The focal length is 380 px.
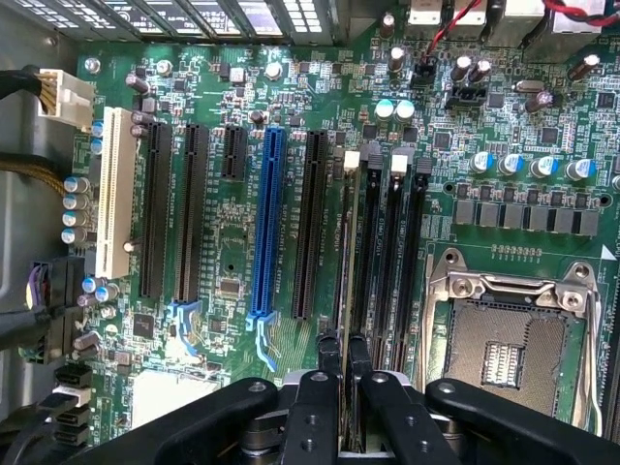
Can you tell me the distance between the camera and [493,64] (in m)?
0.172

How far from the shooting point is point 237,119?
0.193 metres

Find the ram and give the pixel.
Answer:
(353, 253)

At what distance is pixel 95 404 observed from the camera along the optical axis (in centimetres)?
21.6

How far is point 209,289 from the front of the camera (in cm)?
20.1

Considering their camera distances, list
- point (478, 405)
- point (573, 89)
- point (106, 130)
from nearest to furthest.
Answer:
point (478, 405) < point (573, 89) < point (106, 130)

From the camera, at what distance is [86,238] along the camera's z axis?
209 millimetres

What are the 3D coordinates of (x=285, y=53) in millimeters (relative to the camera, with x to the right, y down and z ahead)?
(-12, -91, 188)

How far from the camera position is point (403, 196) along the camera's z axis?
17.9 centimetres

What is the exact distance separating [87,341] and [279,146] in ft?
0.489

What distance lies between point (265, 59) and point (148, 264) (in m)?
0.120

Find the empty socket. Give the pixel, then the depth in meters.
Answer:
[509,338], 0.175 meters

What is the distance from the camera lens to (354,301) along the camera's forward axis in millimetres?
186

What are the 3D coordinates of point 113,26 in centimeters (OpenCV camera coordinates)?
(-9.6, -10.4, 18.6)

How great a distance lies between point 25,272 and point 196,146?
111mm

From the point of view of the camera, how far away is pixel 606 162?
0.547 feet

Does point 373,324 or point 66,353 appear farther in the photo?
point 66,353

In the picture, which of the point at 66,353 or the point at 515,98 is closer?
the point at 515,98

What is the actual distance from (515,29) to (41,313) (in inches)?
9.13
